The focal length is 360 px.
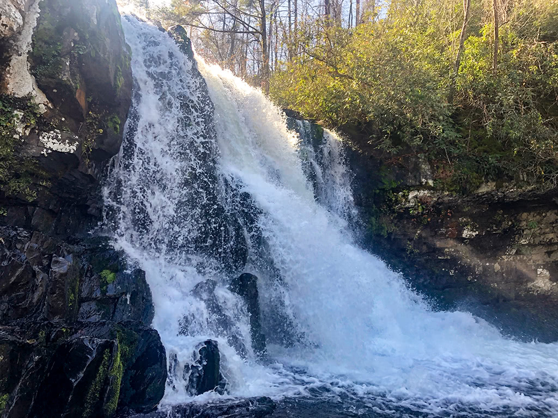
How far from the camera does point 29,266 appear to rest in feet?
14.5

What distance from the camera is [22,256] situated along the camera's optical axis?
14.5 feet

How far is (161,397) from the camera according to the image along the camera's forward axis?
4664mm

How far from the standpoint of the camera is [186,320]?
6273 millimetres

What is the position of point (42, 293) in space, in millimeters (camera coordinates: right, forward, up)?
(-2873, 4426, -1024)

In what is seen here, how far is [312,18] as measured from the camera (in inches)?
527

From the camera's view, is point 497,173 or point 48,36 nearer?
point 48,36

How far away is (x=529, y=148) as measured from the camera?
906 centimetres

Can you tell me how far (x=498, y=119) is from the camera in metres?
9.67

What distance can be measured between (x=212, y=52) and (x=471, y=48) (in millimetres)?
16834

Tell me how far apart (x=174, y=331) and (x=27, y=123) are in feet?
12.8

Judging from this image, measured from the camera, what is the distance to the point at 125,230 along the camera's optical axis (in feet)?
21.8

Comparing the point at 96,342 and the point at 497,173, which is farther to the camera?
the point at 497,173

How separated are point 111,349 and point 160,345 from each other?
78 centimetres

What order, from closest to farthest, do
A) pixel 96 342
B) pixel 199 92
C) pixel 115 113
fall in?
pixel 96 342
pixel 115 113
pixel 199 92

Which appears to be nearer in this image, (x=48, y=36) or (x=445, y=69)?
(x=48, y=36)

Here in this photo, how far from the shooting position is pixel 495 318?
9.88m

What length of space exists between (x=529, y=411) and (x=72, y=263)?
7.05 m

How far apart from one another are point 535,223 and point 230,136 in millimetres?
8451

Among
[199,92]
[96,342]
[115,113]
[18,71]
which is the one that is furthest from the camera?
[199,92]

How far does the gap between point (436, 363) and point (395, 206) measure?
13.8 feet

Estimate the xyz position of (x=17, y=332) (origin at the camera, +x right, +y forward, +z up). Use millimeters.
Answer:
(-2734, 3799, -1294)

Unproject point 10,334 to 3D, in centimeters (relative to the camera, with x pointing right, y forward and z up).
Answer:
(-273, 369, -128)
